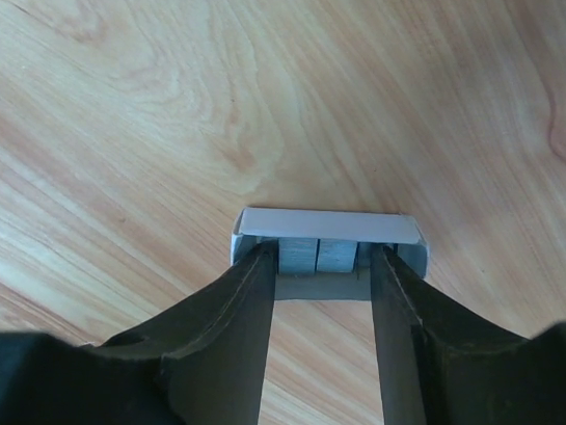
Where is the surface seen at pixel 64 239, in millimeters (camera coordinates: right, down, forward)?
(-71, 9, 153)

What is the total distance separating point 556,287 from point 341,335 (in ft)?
0.277

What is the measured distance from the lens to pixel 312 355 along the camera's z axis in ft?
0.625

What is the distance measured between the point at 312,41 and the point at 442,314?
0.232ft

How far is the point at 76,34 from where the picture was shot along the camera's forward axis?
0.111 meters

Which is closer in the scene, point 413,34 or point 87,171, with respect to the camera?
point 413,34

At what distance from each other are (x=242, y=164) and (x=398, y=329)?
6.8 cm

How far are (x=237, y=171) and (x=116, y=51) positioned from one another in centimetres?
4.4

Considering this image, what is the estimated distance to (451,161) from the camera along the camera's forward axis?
0.128 m

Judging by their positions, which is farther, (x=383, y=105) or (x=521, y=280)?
(x=521, y=280)

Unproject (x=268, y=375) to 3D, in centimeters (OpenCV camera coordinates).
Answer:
(-0.6, 7.2, 20.0)

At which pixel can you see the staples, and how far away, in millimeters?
(323, 226), 138 millimeters

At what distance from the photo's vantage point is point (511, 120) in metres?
0.118

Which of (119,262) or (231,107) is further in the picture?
(119,262)

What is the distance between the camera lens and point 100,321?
0.591ft

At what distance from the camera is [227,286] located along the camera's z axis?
0.344 feet

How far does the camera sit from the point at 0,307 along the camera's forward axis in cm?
17.6

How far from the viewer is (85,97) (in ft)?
0.398
